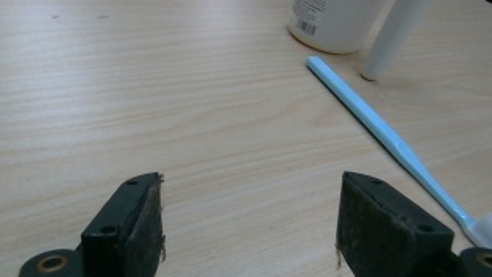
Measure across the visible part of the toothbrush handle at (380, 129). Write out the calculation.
Real size ≈ 15.5 cm
Endpoints: (310, 56), (470, 223)
Size in the image = √((470 - 310)² + (223 - 56)²) = 231 px
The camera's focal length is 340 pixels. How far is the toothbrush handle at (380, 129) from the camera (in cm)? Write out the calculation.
Distance = focal length · real size / size in the image = 340 · 15.5 / 231 = 22.8 cm
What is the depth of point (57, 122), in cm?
17.0
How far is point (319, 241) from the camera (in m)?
0.155
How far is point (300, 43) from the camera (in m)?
0.291
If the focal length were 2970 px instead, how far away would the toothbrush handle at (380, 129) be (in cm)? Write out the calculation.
Distance = focal length · real size / size in the image = 2970 · 15.5 / 231 = 199.3 cm
